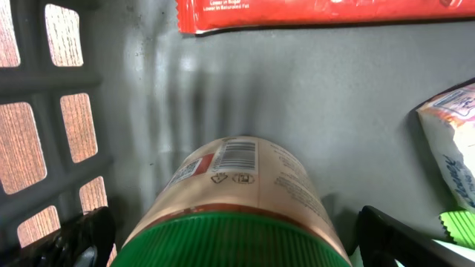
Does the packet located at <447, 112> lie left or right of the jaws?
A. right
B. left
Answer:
A
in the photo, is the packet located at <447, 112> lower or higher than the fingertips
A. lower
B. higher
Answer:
B
